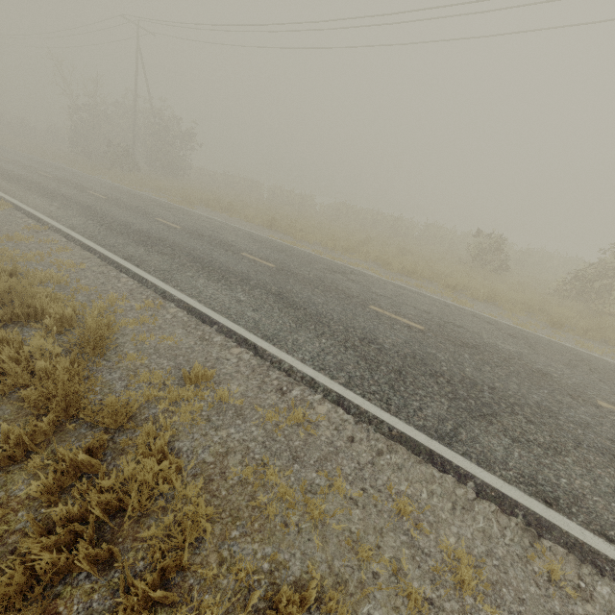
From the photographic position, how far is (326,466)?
12.5 feet

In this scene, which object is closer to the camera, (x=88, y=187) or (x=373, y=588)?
(x=373, y=588)

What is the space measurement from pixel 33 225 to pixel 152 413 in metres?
9.41

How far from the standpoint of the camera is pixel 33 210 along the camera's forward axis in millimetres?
10992

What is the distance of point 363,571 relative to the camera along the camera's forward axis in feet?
9.39

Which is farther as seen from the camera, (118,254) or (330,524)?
(118,254)

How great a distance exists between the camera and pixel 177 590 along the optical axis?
250 cm

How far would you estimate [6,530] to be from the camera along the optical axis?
2.71m

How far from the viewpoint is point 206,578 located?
8.53 ft

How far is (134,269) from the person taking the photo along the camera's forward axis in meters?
7.91

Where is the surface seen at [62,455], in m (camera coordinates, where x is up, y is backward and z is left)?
(-1.48, -3.06, 2.44)

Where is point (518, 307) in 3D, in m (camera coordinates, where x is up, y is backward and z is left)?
(0.02, -11.65, -7.99)

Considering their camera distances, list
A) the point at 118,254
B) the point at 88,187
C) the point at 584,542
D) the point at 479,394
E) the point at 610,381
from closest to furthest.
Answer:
the point at 584,542 → the point at 479,394 → the point at 610,381 → the point at 118,254 → the point at 88,187

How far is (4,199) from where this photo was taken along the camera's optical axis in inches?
467

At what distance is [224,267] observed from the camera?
905 cm

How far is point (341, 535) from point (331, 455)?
0.97m

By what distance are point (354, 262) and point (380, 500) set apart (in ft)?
36.9

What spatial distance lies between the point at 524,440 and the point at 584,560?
1.54 m

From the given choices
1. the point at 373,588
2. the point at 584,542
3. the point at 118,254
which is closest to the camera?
the point at 373,588

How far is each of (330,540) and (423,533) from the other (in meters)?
1.05

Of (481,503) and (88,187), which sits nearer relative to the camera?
(481,503)
